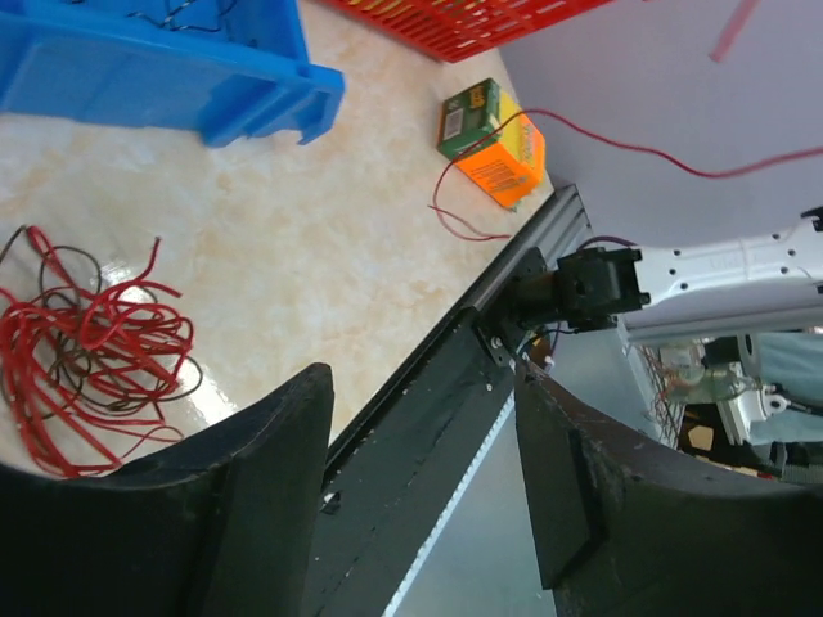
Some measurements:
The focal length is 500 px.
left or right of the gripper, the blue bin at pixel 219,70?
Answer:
Left
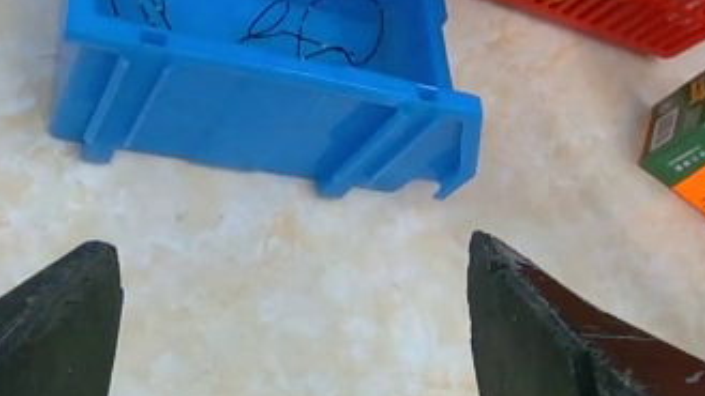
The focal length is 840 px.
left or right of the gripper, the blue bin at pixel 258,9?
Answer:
Left
